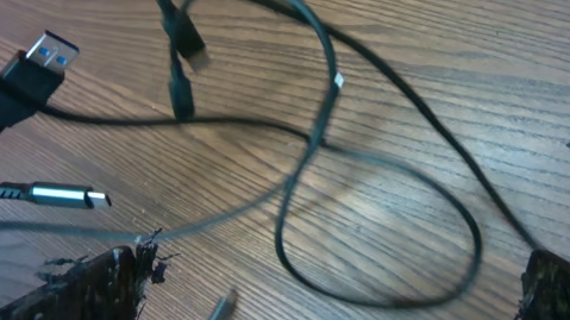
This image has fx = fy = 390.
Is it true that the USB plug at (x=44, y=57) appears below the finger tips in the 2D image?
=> no
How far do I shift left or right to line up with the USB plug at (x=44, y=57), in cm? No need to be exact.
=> 11 left
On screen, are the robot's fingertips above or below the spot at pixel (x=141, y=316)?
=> above
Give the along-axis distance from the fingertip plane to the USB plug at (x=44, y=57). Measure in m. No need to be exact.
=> 0.06
